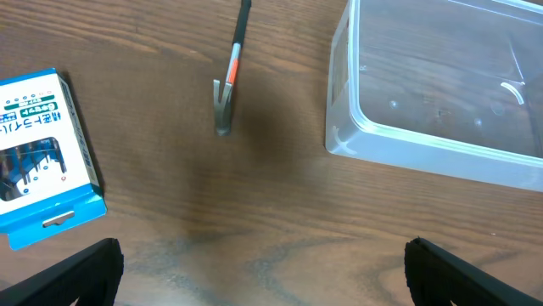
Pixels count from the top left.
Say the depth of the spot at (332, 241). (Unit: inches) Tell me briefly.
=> In camera coordinates, the spot at (332, 241) has a depth of 10.8 inches.
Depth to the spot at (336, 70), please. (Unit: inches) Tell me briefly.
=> Looking through the camera, the spot at (336, 70) is about 11.8 inches away.
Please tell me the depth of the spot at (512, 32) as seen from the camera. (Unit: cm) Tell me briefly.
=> The estimated depth of the spot at (512, 32) from the camera is 32.1 centimetres.
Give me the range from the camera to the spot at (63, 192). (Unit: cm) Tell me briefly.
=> From the lens, the spot at (63, 192) is about 22.6 centimetres away.
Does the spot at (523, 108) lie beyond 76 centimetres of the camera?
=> No.
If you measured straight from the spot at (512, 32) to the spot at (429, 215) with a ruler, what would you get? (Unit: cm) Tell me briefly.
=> The real-world distance between the spot at (512, 32) and the spot at (429, 215) is approximately 23.8 centimetres.
